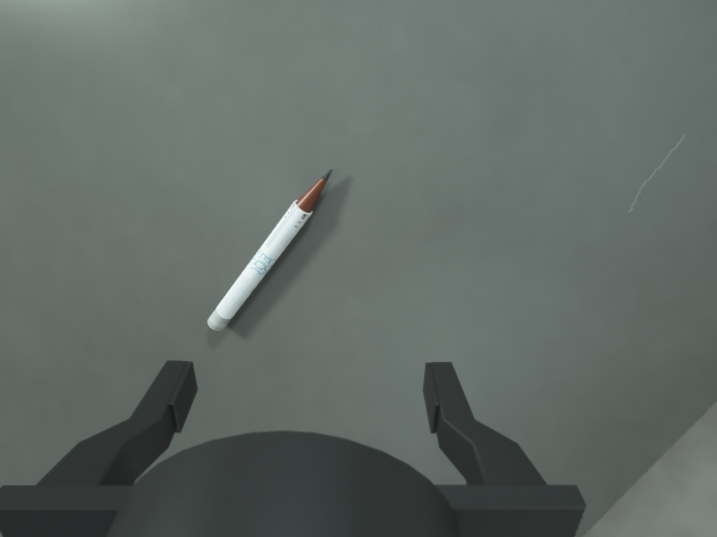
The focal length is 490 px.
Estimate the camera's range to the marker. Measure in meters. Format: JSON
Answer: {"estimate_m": 0.268}
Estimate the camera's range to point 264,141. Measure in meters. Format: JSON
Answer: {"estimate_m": 0.259}
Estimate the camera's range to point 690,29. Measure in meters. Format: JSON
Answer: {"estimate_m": 0.191}
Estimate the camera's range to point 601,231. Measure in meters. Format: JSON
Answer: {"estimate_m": 0.224}
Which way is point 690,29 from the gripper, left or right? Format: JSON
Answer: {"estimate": "right"}
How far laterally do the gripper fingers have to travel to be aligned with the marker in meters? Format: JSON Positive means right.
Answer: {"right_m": -0.033}
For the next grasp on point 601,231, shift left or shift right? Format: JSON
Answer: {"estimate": "right"}
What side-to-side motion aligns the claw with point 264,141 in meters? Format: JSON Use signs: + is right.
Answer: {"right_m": -0.033}
